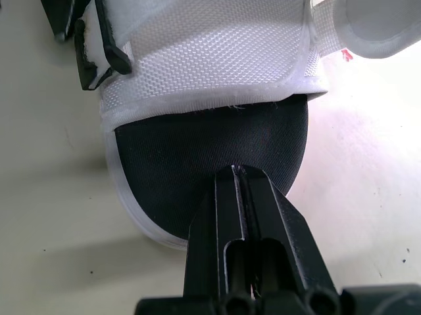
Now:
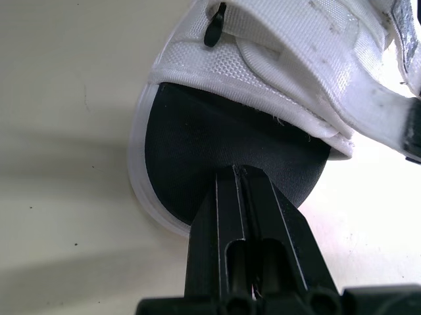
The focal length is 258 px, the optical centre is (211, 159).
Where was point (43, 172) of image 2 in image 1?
[44, 212]
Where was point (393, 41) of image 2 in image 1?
out of view
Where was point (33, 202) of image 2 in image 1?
[42, 241]
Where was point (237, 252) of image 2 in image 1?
on the gripper
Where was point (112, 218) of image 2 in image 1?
[118, 237]
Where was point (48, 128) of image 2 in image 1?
[38, 171]
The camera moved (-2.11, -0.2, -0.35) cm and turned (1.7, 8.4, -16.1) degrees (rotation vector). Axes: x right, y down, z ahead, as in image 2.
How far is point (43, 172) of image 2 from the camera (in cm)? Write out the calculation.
In image 1: (44, 212)
Lens distortion: small
With the camera's turn undone = (44, 212) rotated by (-1.7, -8.4, 16.1) degrees = (-27, 166)
Parallax in x = -27 - 43 = -70 px
Pixels from centre = -27 - 211 = -238 px
Depth = (focal length · move right - pixels from centre · move ahead) / parallax = (258 · (-2.11) - (-238) · (-0.35)) / (-70) = (-544.38 - 83.3) / (-70) = -627.68 / (-70) = 9.0 cm
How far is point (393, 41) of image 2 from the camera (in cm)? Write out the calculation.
In image 1: out of view, so can't triangulate
Depth by eye ≈ 9.8 cm
